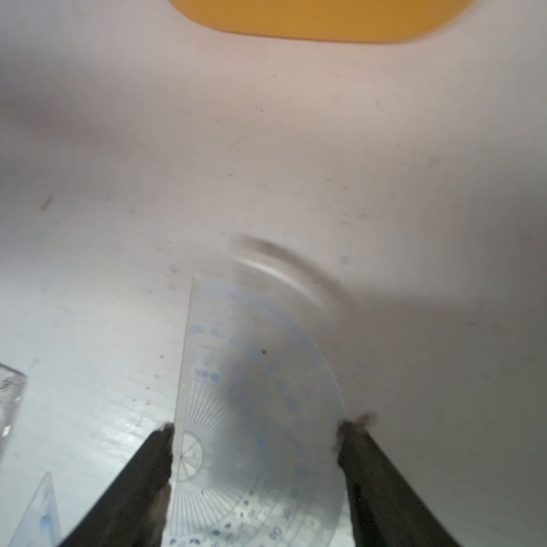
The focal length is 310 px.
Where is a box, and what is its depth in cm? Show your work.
Pixel: (319, 19)
Opposite edges: (195, 21), (448, 21)
Span in pixels = 448 − 195 = 253 px
Actual span ≈ 10.6 cm
Distance = focal length × actual span ÷ span in pixels = 310 × 10.6 ÷ 253 = 13.0 cm
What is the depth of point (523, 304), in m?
0.12
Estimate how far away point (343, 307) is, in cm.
12.2
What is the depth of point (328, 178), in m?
0.13
